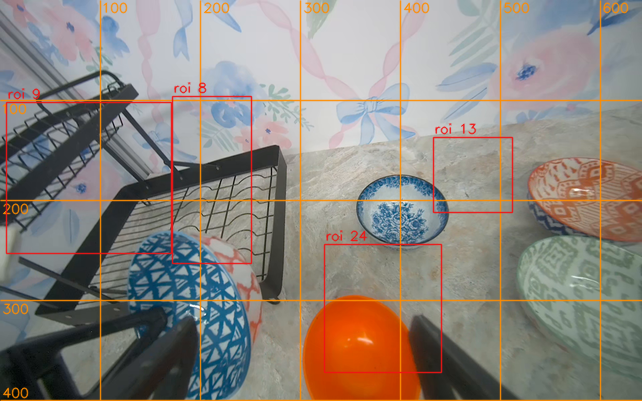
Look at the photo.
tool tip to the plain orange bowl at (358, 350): 21.1 cm
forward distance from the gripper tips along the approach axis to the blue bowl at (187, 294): 8.2 cm
